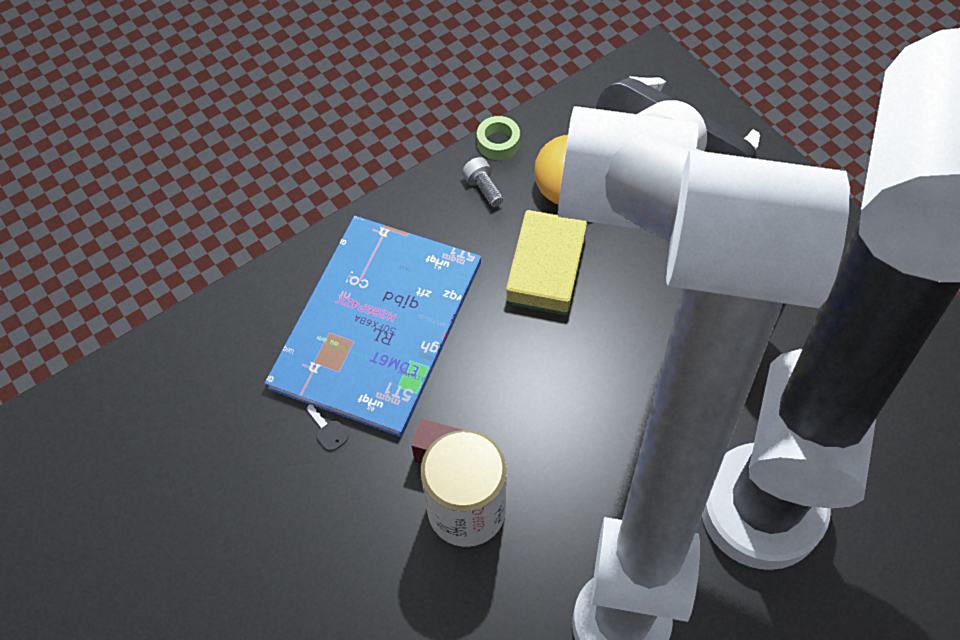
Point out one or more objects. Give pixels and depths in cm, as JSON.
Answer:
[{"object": "can", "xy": [464, 487], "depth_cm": 89.4}, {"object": "sponge", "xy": [546, 263], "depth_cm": 109.3}]

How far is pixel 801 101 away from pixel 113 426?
169.7cm

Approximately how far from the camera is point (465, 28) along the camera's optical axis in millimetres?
2363

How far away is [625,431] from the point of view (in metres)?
1.035

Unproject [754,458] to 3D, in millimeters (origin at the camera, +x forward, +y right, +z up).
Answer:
(802, 210, -106)

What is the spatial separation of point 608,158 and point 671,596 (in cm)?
34.1

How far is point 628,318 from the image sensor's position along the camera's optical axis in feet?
3.598

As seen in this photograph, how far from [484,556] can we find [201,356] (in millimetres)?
360

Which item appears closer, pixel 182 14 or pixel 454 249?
pixel 454 249

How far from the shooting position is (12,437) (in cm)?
104.2

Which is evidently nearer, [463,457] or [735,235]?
[735,235]

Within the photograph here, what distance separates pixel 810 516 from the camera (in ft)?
3.131

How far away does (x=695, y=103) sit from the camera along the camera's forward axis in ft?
4.053

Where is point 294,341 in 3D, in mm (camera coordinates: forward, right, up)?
(1073, -190, -22)

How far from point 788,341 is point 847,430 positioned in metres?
0.347

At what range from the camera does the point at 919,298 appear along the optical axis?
1.921ft

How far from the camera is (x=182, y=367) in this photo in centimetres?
107.7

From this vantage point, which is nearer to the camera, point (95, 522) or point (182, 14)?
point (95, 522)
